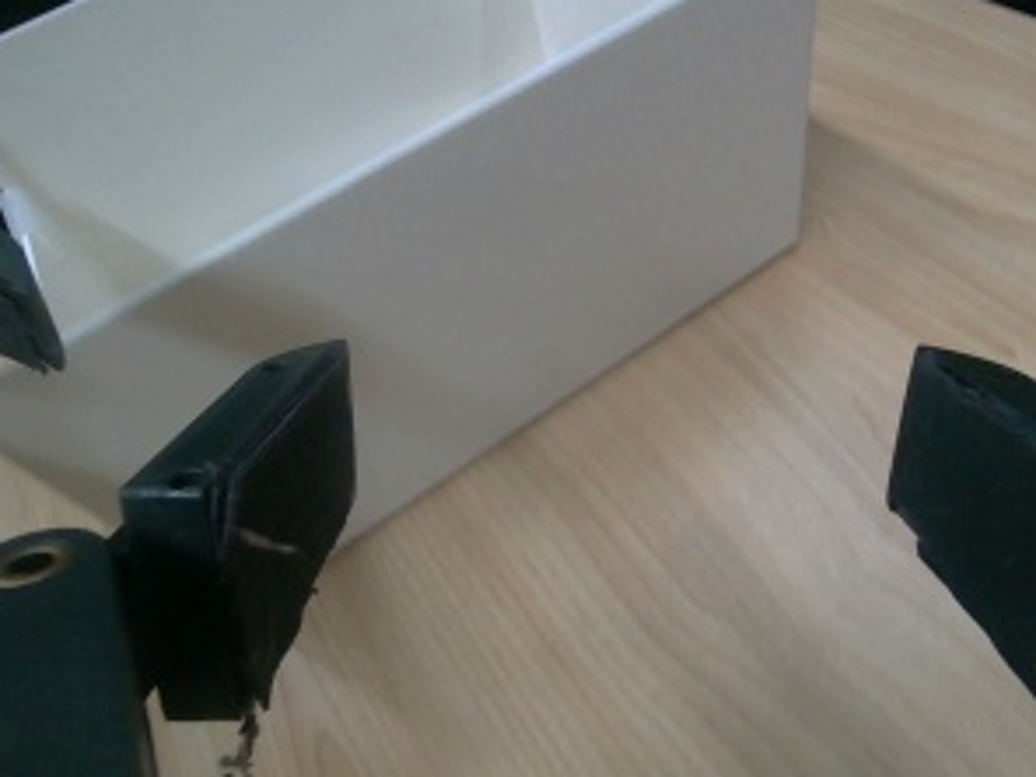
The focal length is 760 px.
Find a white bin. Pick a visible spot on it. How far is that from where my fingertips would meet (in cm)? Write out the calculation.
Where the fingertips would meet: at (608, 400), depth ≈ 11.2 cm
White bin: at (428, 148), depth ≈ 20.6 cm
Ahead = object depth − fingertip depth = 20.6 − 11.2 = 9.4 cm
Right of the fingertips ≈ -4.1 cm
Down from the fingertips ≈ -6.3 cm
Total distance = √(ahead² + right² + down²) = √(9.4² + (-4.1)² + (-6.3)²) = 12.0 cm
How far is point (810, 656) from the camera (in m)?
0.24
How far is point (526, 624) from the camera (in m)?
0.26
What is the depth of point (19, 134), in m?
0.33
